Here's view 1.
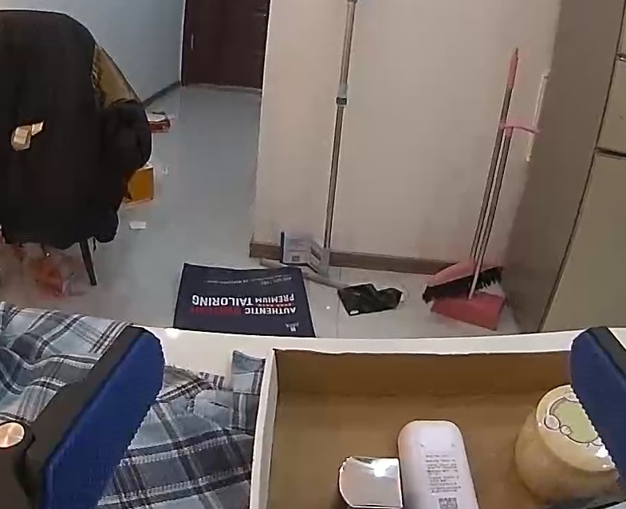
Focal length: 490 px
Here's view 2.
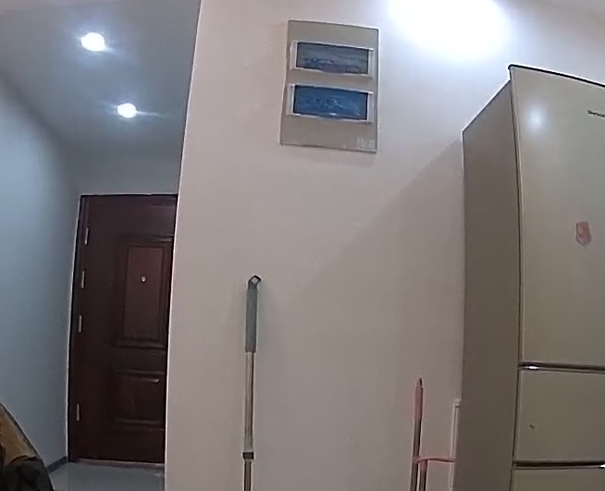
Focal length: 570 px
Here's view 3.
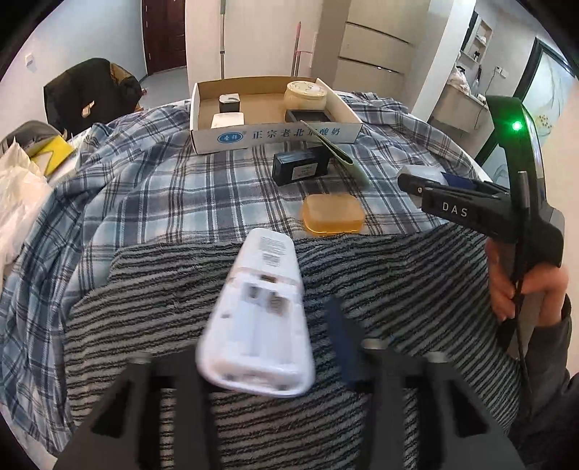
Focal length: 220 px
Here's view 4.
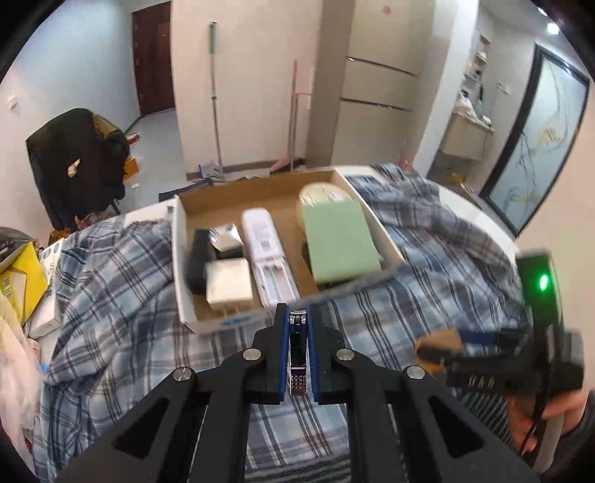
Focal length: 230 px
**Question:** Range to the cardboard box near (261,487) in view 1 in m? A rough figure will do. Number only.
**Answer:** 0.2

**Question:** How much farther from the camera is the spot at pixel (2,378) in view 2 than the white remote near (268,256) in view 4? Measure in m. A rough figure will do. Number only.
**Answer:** 2.8

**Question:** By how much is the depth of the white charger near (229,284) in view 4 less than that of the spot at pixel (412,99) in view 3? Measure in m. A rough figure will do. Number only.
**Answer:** 1.1

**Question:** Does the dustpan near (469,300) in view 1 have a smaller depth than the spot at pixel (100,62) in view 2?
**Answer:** yes

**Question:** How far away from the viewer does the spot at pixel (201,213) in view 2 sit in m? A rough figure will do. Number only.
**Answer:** 1.8

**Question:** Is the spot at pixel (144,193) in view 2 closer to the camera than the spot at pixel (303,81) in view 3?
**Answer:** no

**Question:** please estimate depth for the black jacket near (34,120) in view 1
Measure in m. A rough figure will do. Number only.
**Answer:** 1.1

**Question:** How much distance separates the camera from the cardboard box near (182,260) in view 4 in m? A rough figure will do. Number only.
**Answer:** 0.2

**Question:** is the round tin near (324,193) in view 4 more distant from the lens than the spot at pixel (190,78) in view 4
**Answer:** no

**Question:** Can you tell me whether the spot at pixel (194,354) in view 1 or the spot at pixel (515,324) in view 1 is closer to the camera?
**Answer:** spot at pixel (194,354) in view 1

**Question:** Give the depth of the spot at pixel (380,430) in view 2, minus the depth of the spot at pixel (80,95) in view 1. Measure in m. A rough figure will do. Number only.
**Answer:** 0.6

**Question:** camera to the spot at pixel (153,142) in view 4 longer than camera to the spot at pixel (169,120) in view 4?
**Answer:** no

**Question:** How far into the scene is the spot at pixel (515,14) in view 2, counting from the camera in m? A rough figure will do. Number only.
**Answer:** 2.1

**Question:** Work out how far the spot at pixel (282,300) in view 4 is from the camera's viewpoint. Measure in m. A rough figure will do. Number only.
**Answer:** 0.2

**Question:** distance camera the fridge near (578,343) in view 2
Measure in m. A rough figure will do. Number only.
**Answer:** 1.3

